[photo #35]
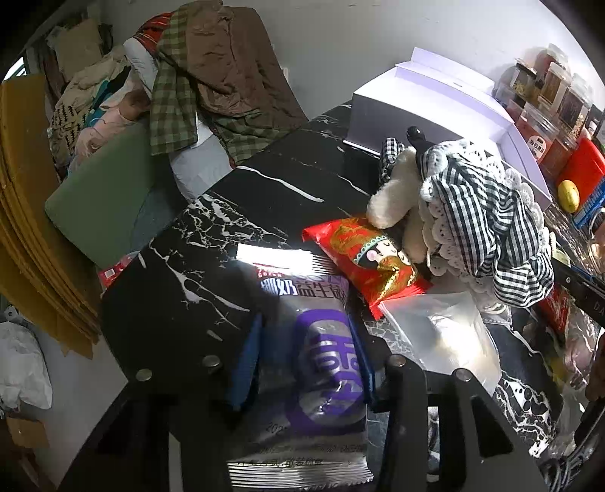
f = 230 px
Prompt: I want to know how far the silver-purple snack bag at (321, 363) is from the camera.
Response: 7.5 centimetres.

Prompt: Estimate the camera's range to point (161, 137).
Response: 44.8 centimetres.

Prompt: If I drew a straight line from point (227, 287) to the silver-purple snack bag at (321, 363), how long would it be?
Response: 8.5 centimetres.

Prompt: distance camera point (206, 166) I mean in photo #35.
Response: 57.1 centimetres.

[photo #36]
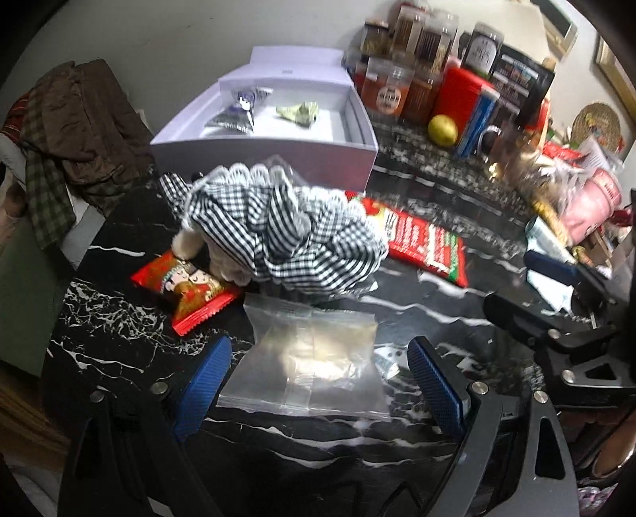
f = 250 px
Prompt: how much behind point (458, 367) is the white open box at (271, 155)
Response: 4.4 centimetres.

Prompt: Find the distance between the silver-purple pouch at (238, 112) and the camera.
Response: 25.7 centimetres.

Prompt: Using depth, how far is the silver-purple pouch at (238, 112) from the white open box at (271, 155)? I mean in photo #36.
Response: 13.0 centimetres.

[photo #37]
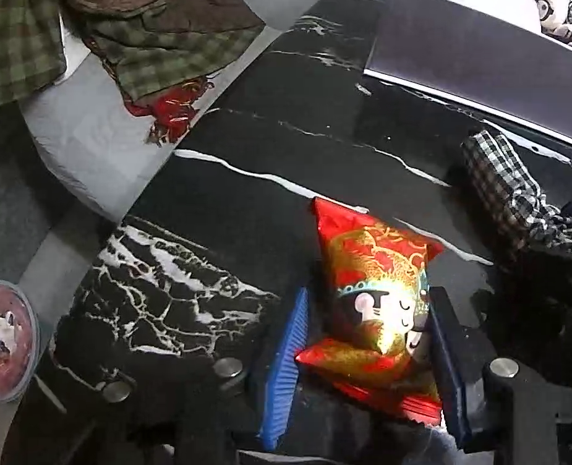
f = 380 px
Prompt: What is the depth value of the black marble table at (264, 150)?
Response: 16.8 centimetres.

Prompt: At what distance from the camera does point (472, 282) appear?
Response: 13.7 centimetres.

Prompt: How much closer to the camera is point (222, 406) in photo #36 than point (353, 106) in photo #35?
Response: 5.1 centimetres.

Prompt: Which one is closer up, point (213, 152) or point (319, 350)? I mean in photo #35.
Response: Point (319, 350).

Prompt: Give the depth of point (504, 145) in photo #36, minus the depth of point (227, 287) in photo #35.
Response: 13.4 centimetres.

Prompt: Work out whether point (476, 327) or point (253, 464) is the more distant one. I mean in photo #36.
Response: Point (476, 327).

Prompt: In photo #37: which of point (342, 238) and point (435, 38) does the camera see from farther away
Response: Point (435, 38).

